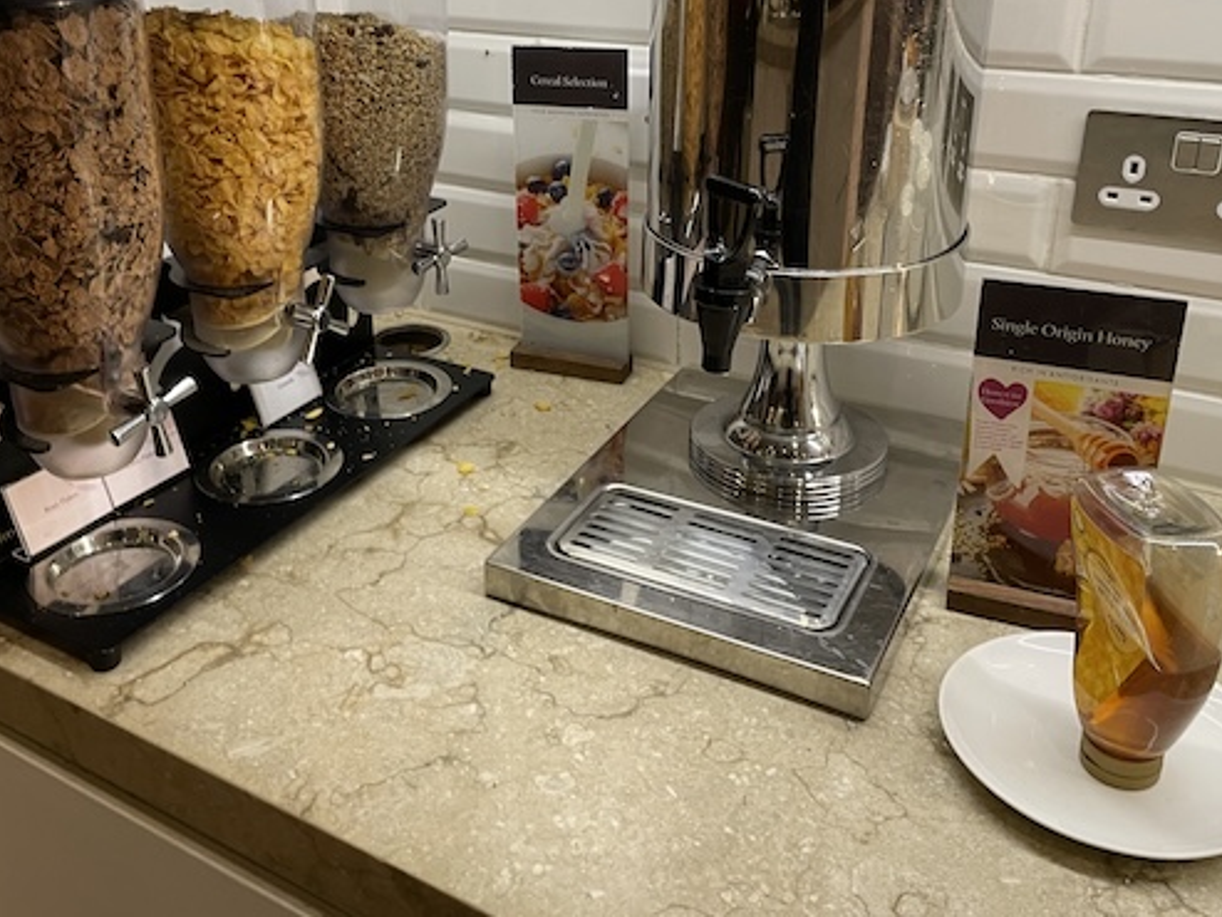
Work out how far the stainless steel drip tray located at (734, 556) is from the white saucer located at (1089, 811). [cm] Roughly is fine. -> 25
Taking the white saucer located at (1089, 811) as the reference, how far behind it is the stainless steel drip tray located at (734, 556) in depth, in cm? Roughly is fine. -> 18
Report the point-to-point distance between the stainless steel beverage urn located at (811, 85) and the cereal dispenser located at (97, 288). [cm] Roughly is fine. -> 41
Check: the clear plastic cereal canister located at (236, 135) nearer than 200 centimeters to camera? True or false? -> True
